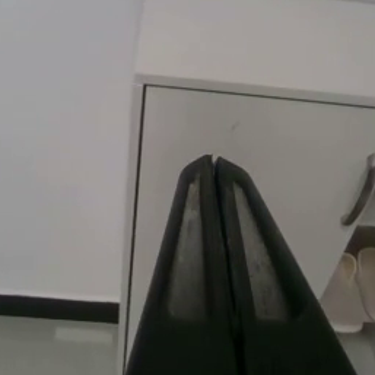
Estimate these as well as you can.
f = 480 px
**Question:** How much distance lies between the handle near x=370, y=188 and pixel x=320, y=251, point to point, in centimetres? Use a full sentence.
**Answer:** The direct distance between the handle near x=370, y=188 and pixel x=320, y=251 works out to 8.5 cm.

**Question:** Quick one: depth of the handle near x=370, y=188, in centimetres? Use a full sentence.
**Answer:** The depth of the handle near x=370, y=188 is 39.9 cm.

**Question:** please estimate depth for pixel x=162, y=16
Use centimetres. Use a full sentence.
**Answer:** Along the camera's viewing axis, pixel x=162, y=16 is 41.7 cm out.

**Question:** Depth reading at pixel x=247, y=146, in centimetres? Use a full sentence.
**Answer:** Pixel x=247, y=146 sits 36.7 cm from the camera.

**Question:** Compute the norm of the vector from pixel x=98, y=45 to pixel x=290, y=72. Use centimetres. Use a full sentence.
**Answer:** Pixel x=98, y=45 and pixel x=290, y=72 are 27.4 cm apart.

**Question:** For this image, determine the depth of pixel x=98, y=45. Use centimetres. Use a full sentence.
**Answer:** Seen from the camera, pixel x=98, y=45 lies at a depth of 55.3 cm.

